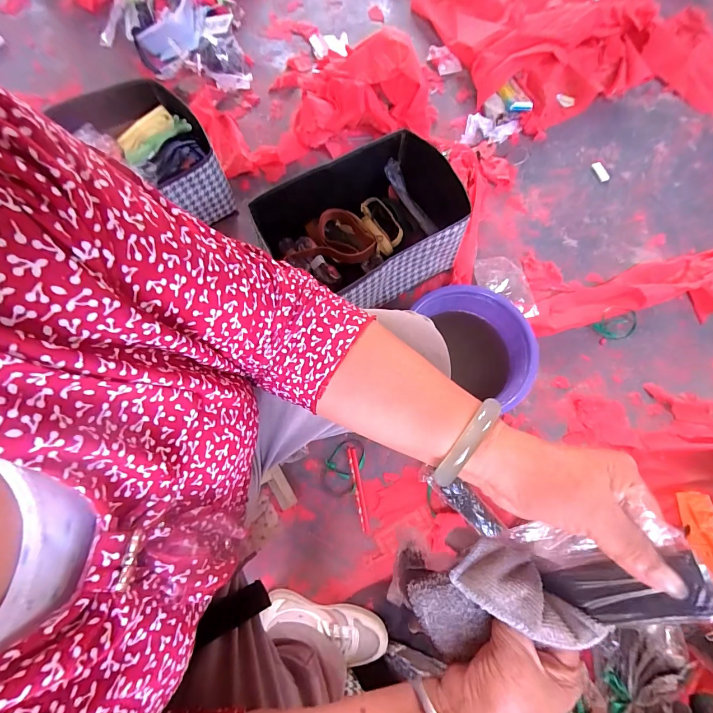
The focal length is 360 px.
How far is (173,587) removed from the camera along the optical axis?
0.226 metres

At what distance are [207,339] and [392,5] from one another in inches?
64.10

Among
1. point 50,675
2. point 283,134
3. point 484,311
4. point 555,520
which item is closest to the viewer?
point 50,675

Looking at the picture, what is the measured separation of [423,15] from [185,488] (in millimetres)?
1674

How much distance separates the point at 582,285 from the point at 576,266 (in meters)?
0.057

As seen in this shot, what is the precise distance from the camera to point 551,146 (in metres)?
1.058

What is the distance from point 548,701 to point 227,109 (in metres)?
1.525

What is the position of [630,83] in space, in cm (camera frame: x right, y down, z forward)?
(82.8, -81.9, 109.7)

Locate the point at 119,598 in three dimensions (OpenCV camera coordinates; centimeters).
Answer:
(-12.5, 12.8, 18.4)

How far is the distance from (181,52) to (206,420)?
1.518m

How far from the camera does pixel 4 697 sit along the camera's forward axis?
0.438ft

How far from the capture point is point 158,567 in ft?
0.691

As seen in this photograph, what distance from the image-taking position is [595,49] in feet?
3.586

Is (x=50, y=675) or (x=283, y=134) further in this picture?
(x=283, y=134)

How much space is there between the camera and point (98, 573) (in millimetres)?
176

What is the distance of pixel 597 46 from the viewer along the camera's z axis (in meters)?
1.089

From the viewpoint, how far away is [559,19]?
106.5 cm

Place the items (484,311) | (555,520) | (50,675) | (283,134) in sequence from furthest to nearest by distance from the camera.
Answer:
(283,134), (484,311), (555,520), (50,675)

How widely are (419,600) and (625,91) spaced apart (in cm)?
149.6

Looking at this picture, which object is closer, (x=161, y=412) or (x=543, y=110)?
(x=161, y=412)

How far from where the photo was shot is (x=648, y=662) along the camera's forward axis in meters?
0.561

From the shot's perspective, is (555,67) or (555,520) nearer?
(555,520)

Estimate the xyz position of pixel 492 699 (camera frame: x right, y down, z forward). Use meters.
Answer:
(0.082, 0.208, 0.208)
